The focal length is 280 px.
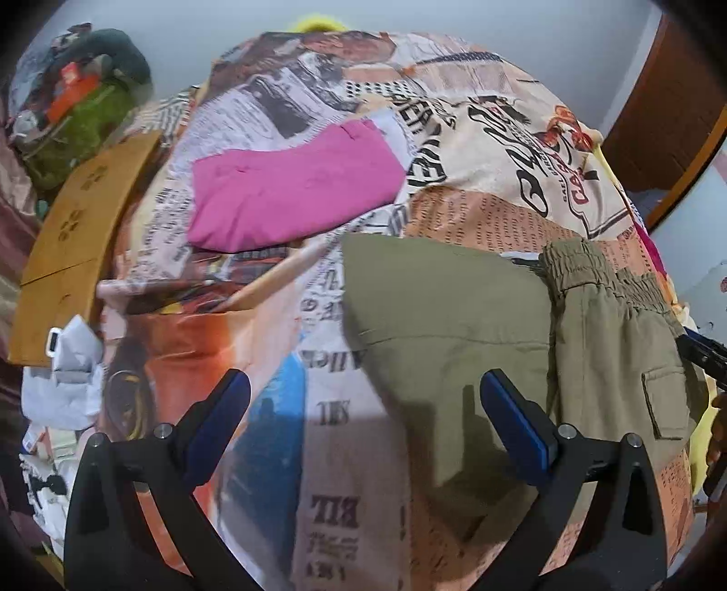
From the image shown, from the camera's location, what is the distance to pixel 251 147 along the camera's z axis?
339mm

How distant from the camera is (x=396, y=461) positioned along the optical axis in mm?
124

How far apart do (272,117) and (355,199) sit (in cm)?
25.2

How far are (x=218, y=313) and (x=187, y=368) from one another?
5.4 centimetres

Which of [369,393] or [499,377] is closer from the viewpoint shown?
[499,377]

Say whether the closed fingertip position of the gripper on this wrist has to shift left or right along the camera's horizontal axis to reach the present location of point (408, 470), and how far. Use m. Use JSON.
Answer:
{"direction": "right", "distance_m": 0.022}

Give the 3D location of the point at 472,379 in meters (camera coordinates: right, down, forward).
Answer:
(0.052, 0.042, 0.125)

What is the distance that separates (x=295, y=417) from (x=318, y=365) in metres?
0.037

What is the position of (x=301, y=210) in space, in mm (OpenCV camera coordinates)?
(-64, -84, 270)

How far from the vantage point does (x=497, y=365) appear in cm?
12.8

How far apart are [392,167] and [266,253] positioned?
159 mm

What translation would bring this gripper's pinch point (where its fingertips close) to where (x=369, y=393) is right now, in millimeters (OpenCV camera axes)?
(3, 23, 24)

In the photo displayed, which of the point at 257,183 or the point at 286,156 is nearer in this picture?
the point at 257,183

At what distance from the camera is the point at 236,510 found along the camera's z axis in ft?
0.371

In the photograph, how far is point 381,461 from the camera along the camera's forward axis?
4.98 inches

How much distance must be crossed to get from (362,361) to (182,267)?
0.198m

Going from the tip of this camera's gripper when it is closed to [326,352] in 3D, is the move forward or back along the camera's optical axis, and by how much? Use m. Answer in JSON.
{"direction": "forward", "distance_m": 0.047}

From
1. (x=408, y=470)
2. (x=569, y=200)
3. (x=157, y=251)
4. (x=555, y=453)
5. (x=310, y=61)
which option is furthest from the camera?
(x=310, y=61)

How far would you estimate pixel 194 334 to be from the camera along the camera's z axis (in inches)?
7.89

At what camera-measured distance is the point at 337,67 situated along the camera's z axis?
400mm

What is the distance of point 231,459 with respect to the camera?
5.24 inches

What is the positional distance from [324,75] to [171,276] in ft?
1.436

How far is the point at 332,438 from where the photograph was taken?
143 mm

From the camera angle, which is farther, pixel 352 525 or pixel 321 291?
pixel 321 291

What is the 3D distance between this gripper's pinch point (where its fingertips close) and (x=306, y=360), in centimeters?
6.1

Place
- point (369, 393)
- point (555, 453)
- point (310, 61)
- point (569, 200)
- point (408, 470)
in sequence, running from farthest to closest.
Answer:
point (310, 61), point (569, 200), point (369, 393), point (408, 470), point (555, 453)

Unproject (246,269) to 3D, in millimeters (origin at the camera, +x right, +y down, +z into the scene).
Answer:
(-115, -23, 252)
